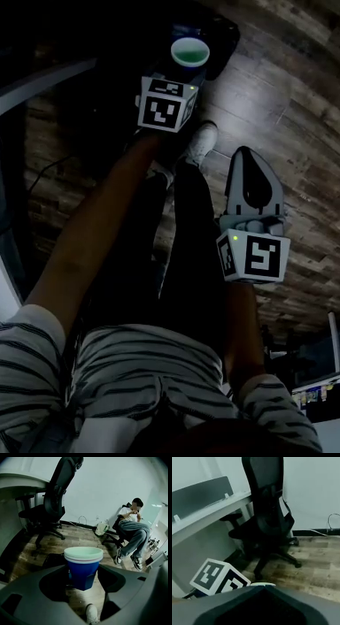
Measure how far the spot at pixel (228,564) and the white curved desk located at (178,532) are from each other. Roughly is fine.
Answer:
15 inches
Would the white curved desk located at (178,532) be farther from the viewpoint than the spot at pixel (298,529)? Yes or no?
Answer:
no
I'm trying to figure out if the spot at pixel (190,497) or the spot at pixel (259,474) is closer to the camera. Which?
Answer:
the spot at pixel (259,474)
Which is closest to the camera between the spot at pixel (300,568) and the spot at pixel (228,564)?
Answer:
the spot at pixel (228,564)
The spot at pixel (300,568) and the spot at pixel (298,529): distance? Roughly is fine.
Answer:
23 inches
